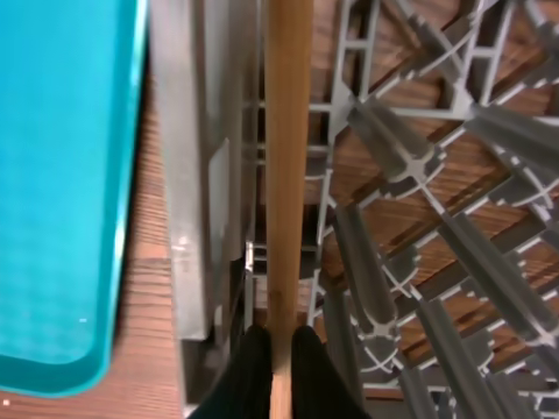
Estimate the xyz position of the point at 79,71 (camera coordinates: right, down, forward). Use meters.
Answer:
(-0.093, -0.064, 0.175)

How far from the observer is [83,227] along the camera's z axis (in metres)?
0.210

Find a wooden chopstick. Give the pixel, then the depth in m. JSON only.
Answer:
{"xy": [285, 175], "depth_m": 0.071}

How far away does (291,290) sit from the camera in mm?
85

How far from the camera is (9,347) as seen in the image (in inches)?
9.86

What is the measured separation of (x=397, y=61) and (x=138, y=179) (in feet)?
0.458

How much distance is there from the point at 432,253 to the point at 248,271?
10.3cm

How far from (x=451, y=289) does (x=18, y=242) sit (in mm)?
244

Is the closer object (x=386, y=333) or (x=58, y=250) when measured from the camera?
(x=386, y=333)

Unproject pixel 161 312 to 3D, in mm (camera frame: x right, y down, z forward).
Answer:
(-74, 65, 237)

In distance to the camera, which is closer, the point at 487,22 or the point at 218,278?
the point at 218,278

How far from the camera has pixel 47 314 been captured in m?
0.237

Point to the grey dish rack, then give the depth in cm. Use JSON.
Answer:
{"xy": [190, 175], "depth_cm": 8.8}

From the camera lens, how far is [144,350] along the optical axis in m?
0.251

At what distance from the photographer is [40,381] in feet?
0.821

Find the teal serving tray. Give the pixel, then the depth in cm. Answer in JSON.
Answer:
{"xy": [16, 175], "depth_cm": 19.8}

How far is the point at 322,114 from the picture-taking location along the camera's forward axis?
170 mm

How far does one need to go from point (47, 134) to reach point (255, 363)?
17.4 centimetres

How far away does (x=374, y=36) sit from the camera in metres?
0.151

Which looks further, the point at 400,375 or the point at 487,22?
the point at 400,375
